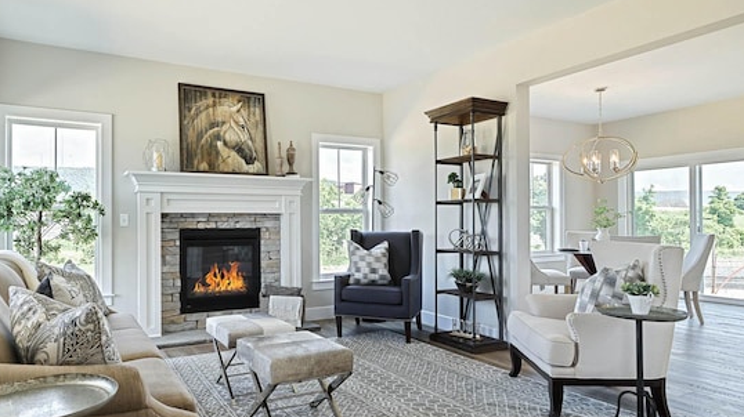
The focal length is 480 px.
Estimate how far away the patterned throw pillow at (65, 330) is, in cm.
171.7
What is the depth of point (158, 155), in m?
4.777
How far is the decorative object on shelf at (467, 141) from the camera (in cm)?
489.6
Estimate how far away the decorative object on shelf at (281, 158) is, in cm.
534.8
